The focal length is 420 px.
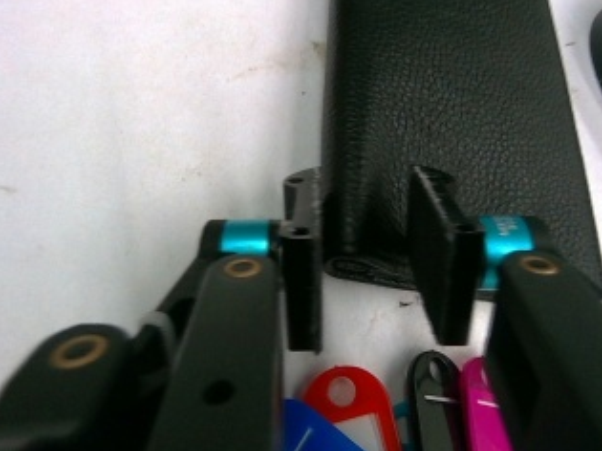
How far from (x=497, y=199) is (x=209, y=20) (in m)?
0.106

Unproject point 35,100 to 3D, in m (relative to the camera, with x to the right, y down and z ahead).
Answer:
(-0.067, -0.032, 0.110)

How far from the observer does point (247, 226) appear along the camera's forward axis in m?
0.083

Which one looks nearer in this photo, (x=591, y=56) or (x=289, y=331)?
(x=289, y=331)

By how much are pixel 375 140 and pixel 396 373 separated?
62 millimetres

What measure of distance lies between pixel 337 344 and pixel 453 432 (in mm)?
35

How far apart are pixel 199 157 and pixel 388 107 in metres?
0.055

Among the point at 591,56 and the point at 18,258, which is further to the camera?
the point at 591,56

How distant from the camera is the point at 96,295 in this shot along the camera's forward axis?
0.097 m

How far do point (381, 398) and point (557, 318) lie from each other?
5.5 centimetres

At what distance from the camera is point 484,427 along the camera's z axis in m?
0.099

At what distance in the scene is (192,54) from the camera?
0.424ft

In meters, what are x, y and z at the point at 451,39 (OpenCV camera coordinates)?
(0.053, -0.065, 0.141)

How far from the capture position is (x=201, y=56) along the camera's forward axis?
13.0 cm

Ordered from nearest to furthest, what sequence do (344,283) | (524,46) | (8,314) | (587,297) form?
(587,297)
(8,314)
(344,283)
(524,46)

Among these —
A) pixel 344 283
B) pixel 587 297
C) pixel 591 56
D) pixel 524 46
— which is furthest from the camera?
pixel 591 56

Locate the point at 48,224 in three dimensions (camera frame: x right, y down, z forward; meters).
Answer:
(-0.058, 0.000, 0.100)

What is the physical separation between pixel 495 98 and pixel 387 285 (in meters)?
0.076

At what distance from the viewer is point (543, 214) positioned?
4.69 inches

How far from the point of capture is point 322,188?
107 mm

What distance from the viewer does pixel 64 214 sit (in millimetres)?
101

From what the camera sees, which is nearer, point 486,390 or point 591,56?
point 486,390

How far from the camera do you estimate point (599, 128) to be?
0.176m
